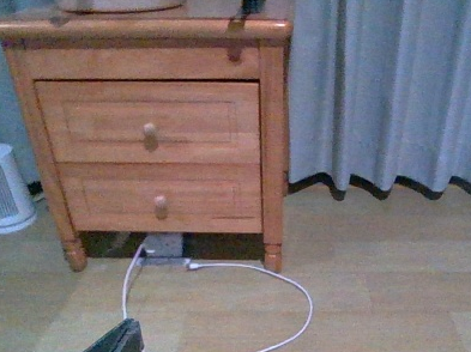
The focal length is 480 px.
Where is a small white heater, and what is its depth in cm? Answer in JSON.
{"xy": [4, 206], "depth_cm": 115.5}
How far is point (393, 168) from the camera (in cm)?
122.4
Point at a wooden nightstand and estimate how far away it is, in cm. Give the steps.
Position in the image: (156, 110)
Endpoints: (29, 134), (287, 134)
Size in pixels = 287 - 29 = 258 px
Real size ≈ 46.3 cm
Distance from the camera = focal length * real size / size in pixels = 480 * 46.3 / 258 = 86.1 cm
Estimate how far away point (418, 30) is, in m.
1.05
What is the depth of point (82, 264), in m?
1.03
